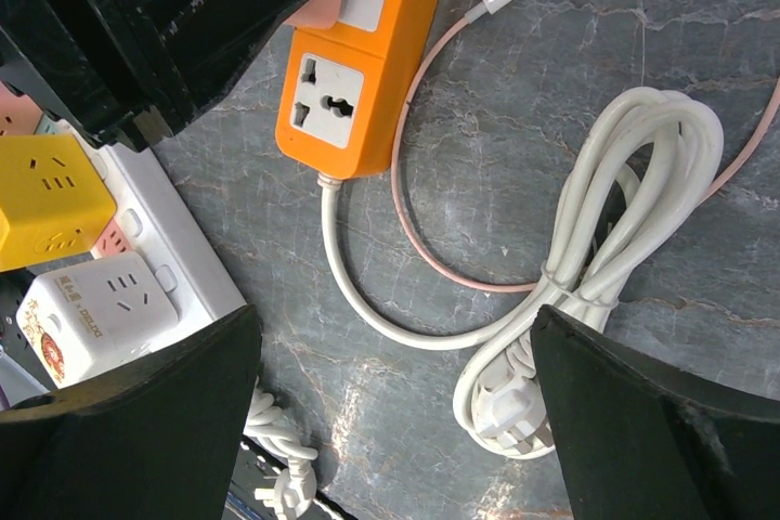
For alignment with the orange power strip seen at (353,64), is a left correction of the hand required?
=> yes
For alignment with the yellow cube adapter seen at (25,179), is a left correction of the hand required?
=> yes
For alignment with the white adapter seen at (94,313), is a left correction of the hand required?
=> yes
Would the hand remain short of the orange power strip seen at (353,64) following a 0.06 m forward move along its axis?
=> yes
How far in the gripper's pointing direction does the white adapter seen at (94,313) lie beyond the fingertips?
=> about 5.7 cm
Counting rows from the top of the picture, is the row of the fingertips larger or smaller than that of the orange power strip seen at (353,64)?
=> larger
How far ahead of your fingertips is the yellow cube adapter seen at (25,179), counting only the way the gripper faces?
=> about 11.9 cm
